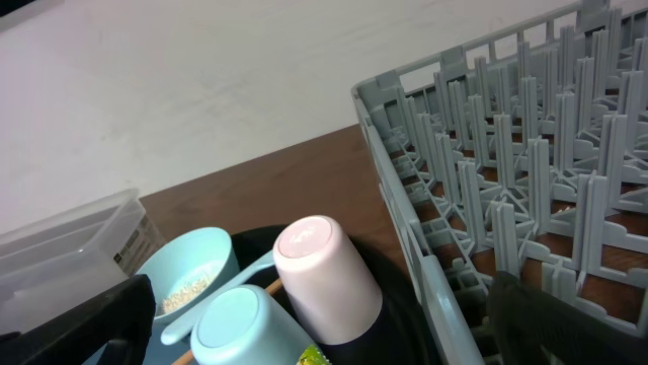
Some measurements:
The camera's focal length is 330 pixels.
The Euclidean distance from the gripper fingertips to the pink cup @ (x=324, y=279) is 5.7 inches.
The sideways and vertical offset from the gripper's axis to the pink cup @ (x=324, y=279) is 0.1 inches right and 3.6 inches down.
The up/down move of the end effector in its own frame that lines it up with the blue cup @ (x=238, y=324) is 3.7 inches down.
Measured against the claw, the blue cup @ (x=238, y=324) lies left.
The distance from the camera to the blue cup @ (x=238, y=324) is 7.9 inches.
